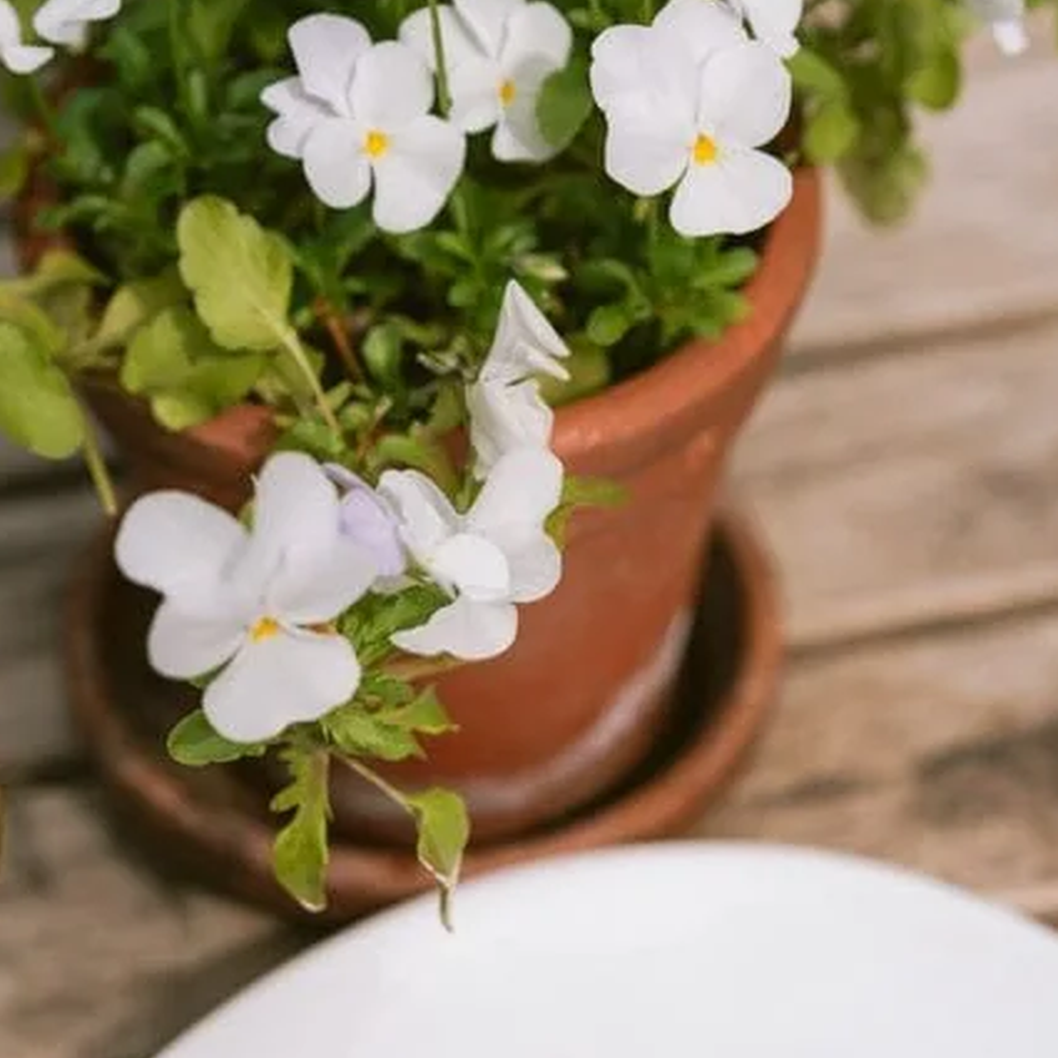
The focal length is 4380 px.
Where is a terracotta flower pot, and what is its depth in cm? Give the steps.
Location: (606, 576)
Opposite edges: (337, 800), (815, 262)
Size in pixels = sqrt((815 - 337)^2 + (800 - 262)^2) = 720 px
Physical size ≈ 12.2 cm
Distance = focal length * physical size / size in pixels = 4380 * 12.2 / 720 = 74.2 cm
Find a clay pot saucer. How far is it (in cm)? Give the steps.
Location: (382, 870)
Opposite edges: (98, 765), (770, 705)
Size in pixels = sqrt((770 - 98)^2 + (765 - 705)^2) = 675 px
Physical size ≈ 12.3 cm
Distance = focal length * physical size / size in pixels = 4380 * 12.3 / 675 = 79.8 cm
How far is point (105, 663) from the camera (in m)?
0.815
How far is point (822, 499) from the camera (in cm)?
85.4
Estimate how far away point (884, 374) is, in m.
0.874
